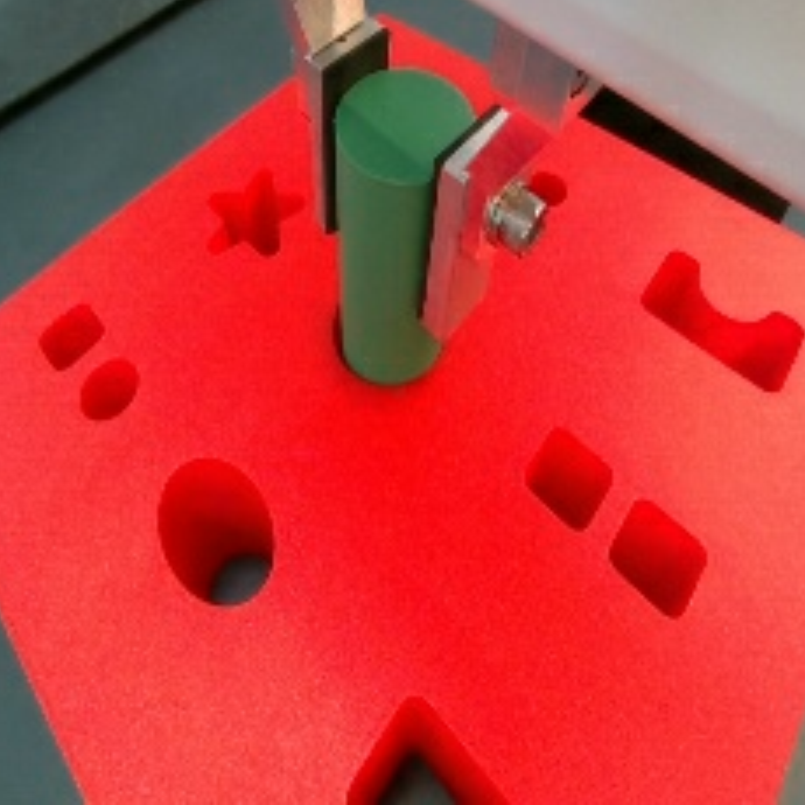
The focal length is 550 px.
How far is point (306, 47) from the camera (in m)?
0.124
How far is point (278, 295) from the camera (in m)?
0.181
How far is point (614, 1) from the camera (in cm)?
6.8
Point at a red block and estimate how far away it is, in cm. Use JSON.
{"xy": [341, 628], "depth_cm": 12.9}
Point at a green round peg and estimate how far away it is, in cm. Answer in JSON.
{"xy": [390, 232], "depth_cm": 12.3}
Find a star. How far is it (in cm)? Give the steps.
Position in the image: (250, 215)
Edges: (215, 211), (299, 211)
Apparent size = 299 − 215 = 84 px
Actual size ≈ 3.3 cm
Depth = focal length × actual size / apparent size = 550 × 3.3 / 84 = 21.6 cm
